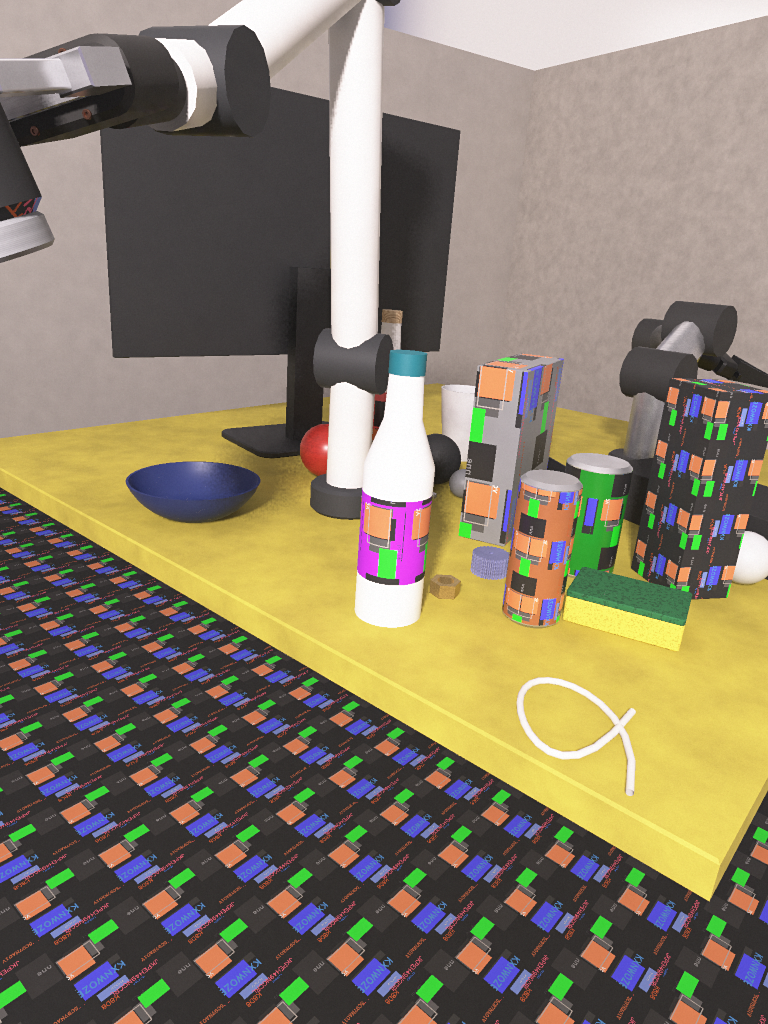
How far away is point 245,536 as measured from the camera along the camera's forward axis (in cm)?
78.4

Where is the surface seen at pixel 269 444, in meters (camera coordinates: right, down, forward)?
(-0.183, -0.108, 1.128)

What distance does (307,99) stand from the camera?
102.9 centimetres

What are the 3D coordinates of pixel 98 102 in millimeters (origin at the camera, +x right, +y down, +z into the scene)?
(-147, -211, 364)

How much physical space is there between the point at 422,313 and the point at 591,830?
39.66 inches

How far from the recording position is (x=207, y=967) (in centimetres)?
130.2

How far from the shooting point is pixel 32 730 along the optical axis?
1890mm

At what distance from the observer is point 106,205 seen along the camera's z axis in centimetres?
91.3

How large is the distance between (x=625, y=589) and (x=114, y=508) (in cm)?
57.8

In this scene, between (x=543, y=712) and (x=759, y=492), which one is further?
(x=759, y=492)

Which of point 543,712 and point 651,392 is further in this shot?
point 651,392

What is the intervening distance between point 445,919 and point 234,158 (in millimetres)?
1434

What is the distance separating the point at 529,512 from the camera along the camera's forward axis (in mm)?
597

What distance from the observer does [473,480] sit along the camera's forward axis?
80.3cm

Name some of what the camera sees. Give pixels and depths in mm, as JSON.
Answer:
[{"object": "nut", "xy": [445, 586], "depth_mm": 667}, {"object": "bowl", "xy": [193, 487], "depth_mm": 887}]

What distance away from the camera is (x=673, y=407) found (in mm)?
700

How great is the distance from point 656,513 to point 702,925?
3.899 ft

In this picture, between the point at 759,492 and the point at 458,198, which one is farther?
the point at 458,198
